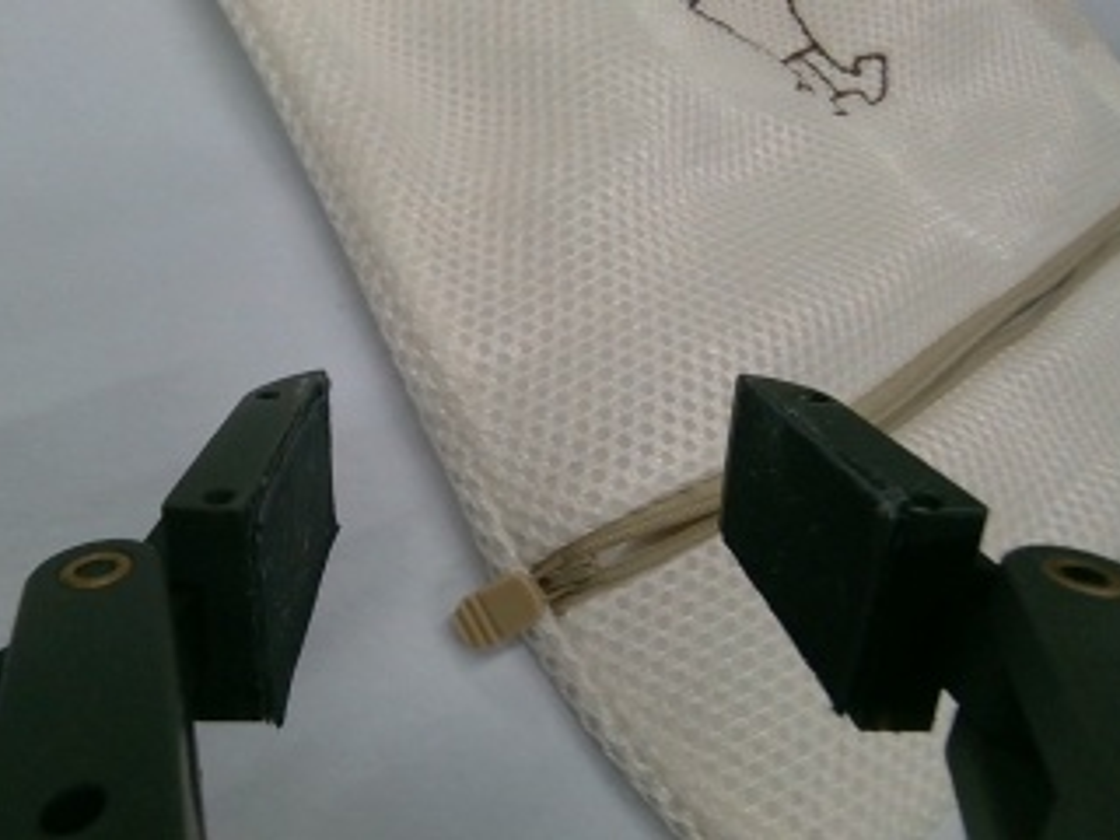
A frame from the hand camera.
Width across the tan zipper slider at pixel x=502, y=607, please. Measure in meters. 0.01m
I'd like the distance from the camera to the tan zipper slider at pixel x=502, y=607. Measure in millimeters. 156mm
